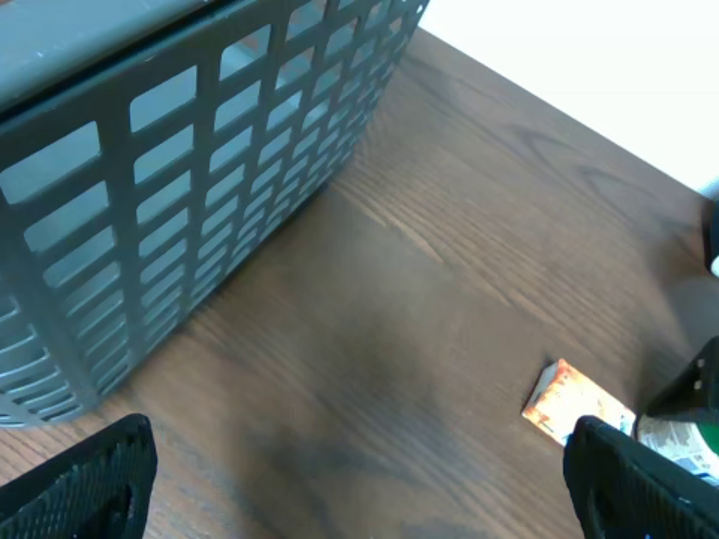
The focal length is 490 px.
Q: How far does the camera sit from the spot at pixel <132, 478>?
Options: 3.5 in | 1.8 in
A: 3.5 in
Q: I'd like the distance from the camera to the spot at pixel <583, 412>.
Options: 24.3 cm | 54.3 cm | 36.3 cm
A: 36.3 cm
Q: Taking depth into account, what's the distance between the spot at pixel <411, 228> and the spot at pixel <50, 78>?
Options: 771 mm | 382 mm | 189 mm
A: 382 mm
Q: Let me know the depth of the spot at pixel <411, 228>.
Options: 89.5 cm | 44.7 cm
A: 44.7 cm
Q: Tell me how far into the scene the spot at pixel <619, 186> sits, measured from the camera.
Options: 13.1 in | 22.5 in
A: 22.5 in
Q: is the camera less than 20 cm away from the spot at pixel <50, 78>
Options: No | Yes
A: Yes
